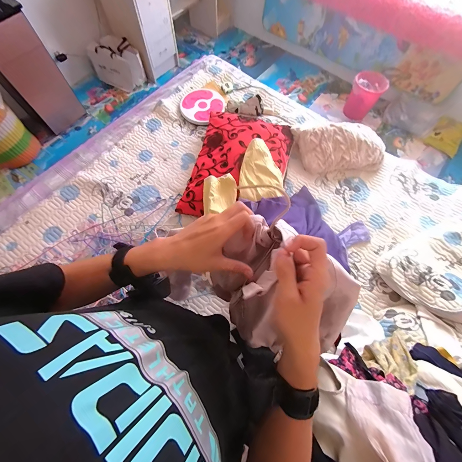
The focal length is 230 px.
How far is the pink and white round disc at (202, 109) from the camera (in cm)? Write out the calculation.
Edges: (179, 105), (225, 105)
Real size ≈ 26.7 cm
Size in pixels = 225 − 179 = 46 px
Depth = focal length × real size ÷ size in pixels = 230 × 26.7 ÷ 46 = 133.5 cm
